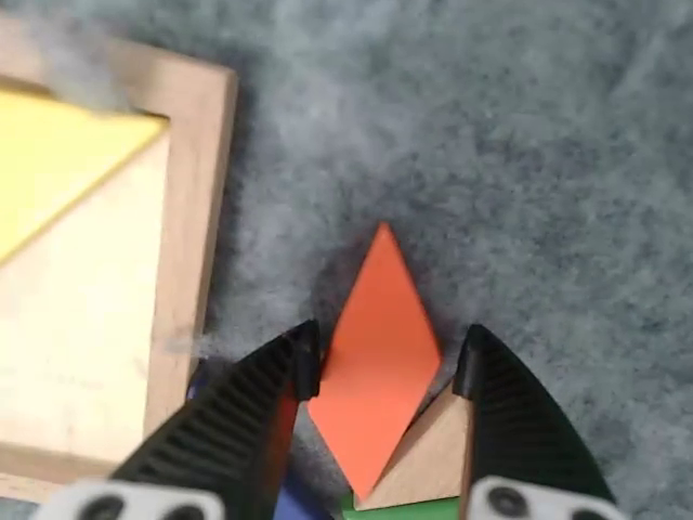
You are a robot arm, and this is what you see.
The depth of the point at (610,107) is 3.8 inches.
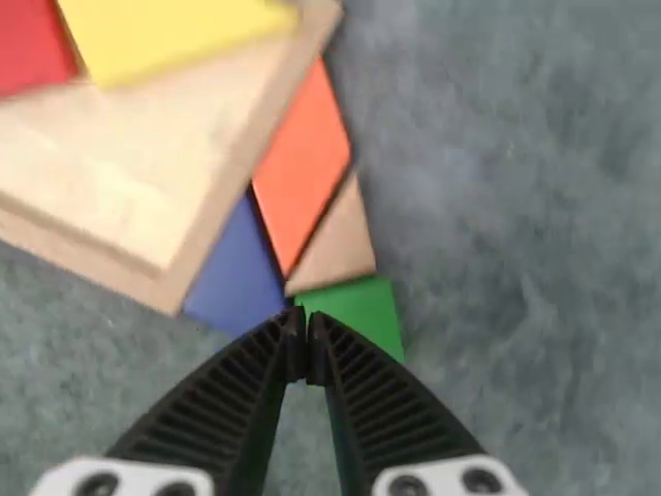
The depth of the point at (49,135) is 6.1 inches.
